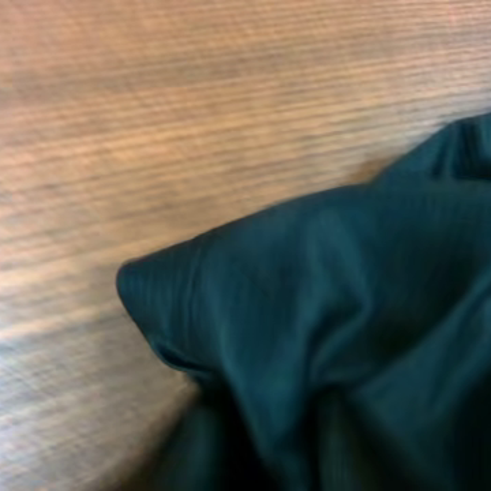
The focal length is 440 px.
Q: where's the black garment at [433, 328] from the tool tip, lateral vertical and depth
Reply in plain English.
A: My fingers reach the black garment at [433, 328] once I move 1.6 inches to the right, 0.1 inches up and 0.9 inches forward.
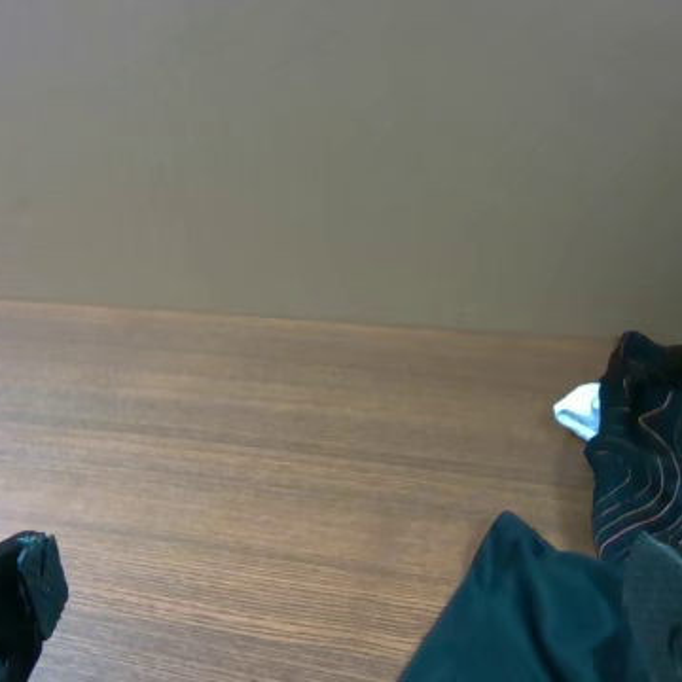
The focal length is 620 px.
Q: where's the black fabric at [533, 626] from the tool tip, lateral vertical and depth
Reply in plain English.
A: My fingers reach the black fabric at [533, 626] once I move 3.6 inches to the right, 7.3 inches down and 5.7 inches forward.
